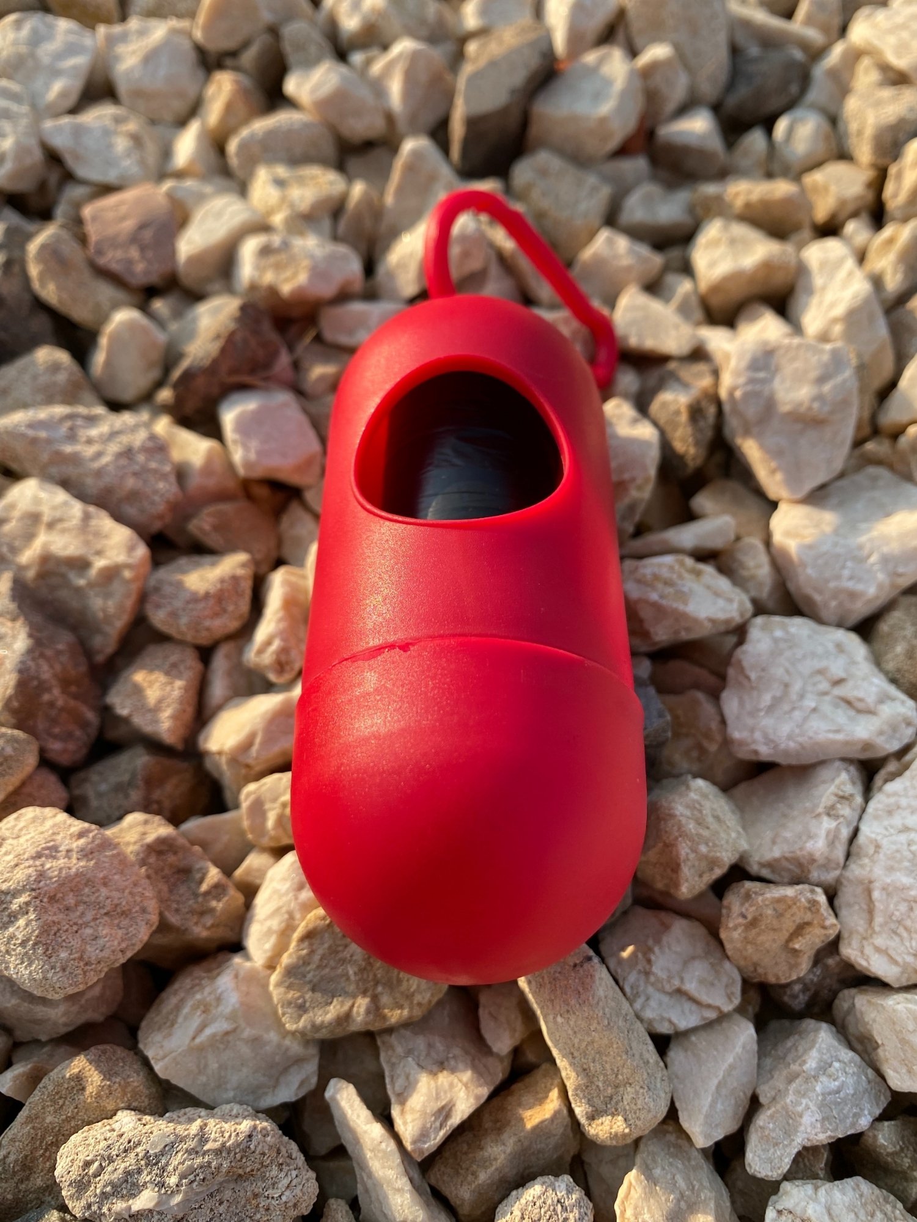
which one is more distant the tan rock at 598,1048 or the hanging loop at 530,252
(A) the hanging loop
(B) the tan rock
(A)

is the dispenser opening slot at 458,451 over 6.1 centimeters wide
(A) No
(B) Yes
(A)

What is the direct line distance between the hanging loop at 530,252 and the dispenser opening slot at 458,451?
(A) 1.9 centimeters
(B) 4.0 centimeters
(B)

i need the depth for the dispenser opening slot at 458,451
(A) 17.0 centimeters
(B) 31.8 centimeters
(A)

